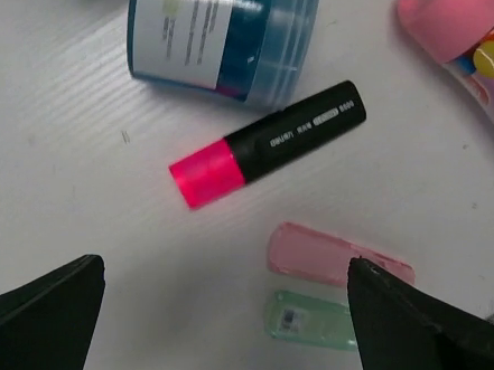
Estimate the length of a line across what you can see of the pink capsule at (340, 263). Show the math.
Physical size ≈ 2.6 cm
Edge pixels: (335, 286), (346, 241)
Size in the image = sqrt((346 - 335)^2 + (286 - 241)^2) = 46 px
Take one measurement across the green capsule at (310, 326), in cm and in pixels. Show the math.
Physical size ≈ 2.7 cm
Edge pixels: (307, 345), (317, 298)
Size in the image = sqrt((317 - 307)^2 + (345 - 298)^2) = 48 px
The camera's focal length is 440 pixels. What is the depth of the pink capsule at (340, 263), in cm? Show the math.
Distance = focal length * physical size / size in the image = 440 * 2.6 / 46 = 24.9 cm
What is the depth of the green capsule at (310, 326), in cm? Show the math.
Distance = focal length * physical size / size in the image = 440 * 2.7 / 48 = 24.8 cm
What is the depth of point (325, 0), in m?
0.226
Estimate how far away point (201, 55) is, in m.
0.173
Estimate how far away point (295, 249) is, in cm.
23.7
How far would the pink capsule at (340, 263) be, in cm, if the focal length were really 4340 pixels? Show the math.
Distance = focal length * physical size / size in the image = 4340 * 2.6 / 46 = 245.3 cm
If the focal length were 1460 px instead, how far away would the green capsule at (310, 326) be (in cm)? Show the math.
Distance = focal length * physical size / size in the image = 1460 * 2.7 / 48 = 82.1 cm
